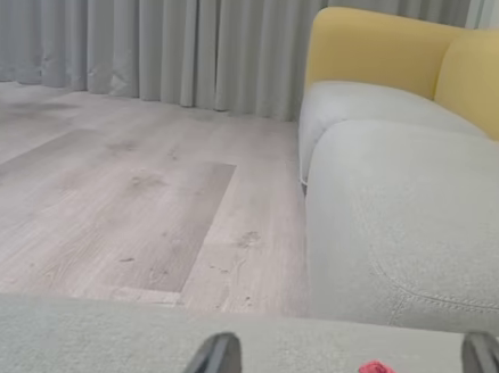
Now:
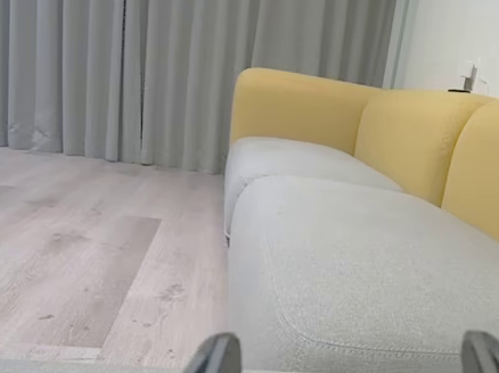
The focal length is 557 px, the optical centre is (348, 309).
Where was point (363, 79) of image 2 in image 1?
[445, 17]
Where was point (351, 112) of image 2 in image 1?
[433, 53]
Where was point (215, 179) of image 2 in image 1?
[289, 125]
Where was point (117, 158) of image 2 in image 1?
[192, 104]
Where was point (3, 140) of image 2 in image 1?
[83, 84]
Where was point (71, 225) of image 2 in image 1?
[148, 169]
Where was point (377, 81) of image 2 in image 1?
[460, 20]
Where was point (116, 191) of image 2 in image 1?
[191, 136]
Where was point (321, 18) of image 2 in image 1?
out of view
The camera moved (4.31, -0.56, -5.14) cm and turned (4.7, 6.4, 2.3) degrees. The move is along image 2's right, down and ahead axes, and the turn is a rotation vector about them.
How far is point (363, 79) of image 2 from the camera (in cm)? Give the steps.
Same point in image 1: (445, 17)
Lens distortion: small
With the camera's turn undone = (445, 17) rotated by (-4.7, -6.4, -2.3) degrees = (369, 74)
Disparity in x = 369 − 363 = 6 px, too small to triangulate
Depth by eye ≈ 355.8 cm
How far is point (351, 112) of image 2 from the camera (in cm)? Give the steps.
Same point in image 1: (433, 53)
Lens distortion: small
With the camera's turn undone = (433, 53) rotated by (-4.7, -6.4, -2.3) degrees = (359, 107)
Disparity in x = 359 − 351 = 8 px, too small to triangulate
Depth by eye ≈ 272.1 cm
